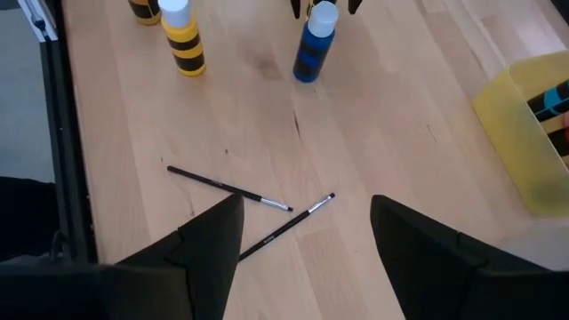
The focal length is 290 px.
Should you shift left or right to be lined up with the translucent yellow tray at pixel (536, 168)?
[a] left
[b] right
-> b
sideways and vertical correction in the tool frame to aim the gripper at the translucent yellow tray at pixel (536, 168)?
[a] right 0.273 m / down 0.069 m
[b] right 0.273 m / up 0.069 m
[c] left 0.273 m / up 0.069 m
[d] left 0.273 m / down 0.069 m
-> a
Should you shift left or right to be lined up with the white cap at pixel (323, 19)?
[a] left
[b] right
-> b
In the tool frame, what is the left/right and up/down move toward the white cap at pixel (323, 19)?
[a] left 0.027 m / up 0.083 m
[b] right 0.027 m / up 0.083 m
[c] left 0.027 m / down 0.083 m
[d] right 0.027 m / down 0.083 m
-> b
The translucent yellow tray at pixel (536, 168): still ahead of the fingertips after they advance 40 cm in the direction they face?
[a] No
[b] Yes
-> a
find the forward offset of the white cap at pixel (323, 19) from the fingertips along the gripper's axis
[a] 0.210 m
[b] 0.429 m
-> a
